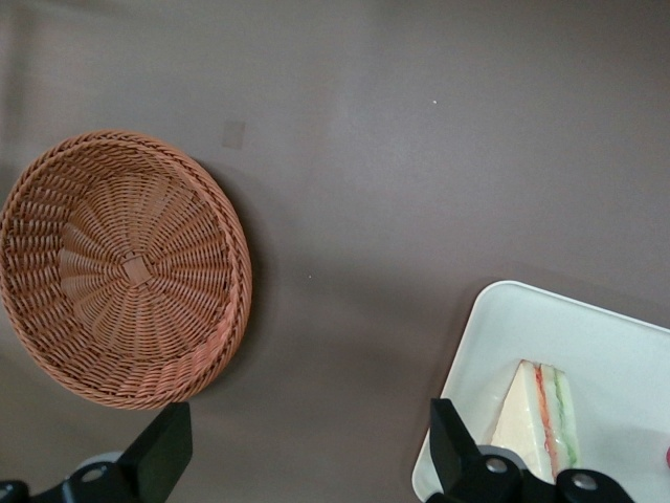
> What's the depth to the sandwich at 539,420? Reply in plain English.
The camera is separated from the sandwich at 539,420 by 38.1 cm.
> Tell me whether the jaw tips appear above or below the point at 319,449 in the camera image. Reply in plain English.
In the camera image, the jaw tips are above the point at 319,449.
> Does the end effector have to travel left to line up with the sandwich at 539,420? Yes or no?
no
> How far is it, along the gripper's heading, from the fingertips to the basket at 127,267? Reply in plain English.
The axial distance from the jaws to the basket at 127,267 is 30.5 cm.
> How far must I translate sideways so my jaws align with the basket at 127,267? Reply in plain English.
Centering the tool tip on the basket at 127,267 calls for a sideways translation of 22.9 cm to the left.
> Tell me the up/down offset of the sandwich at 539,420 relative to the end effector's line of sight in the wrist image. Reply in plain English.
The vertical component of the sandwich at 539,420's offset from the gripper axis, in the wrist image, is 13.6 cm down.
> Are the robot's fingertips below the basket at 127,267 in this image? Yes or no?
Yes.
